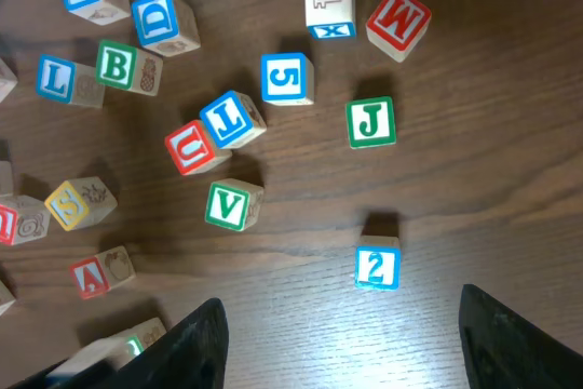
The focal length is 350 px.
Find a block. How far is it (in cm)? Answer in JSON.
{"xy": [80, 203], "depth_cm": 26.6}
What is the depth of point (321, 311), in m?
0.28
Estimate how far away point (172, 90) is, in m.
0.28
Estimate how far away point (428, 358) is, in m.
0.27
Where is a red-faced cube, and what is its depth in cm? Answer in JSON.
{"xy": [198, 156], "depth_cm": 24.6}
